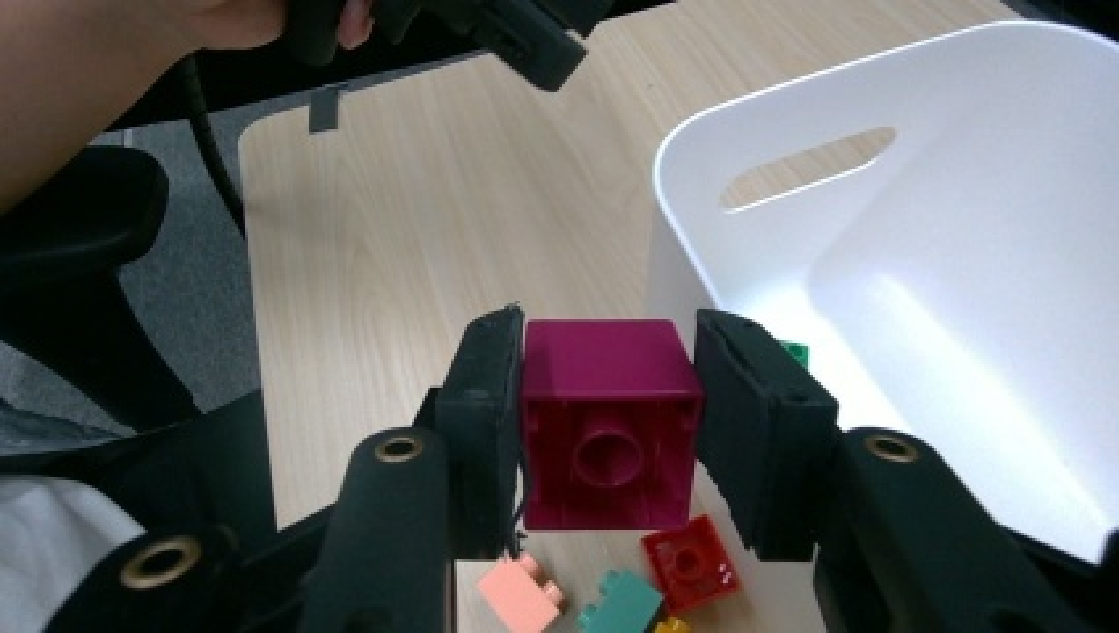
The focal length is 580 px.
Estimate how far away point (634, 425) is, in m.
0.092
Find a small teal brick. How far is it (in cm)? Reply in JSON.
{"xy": [626, 594], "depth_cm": 22.6}
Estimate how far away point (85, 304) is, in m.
0.379
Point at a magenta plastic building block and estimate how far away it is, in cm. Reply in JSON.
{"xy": [610, 394], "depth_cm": 8.8}
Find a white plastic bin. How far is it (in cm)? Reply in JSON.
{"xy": [927, 265], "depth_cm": 29.6}
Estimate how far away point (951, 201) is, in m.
0.266
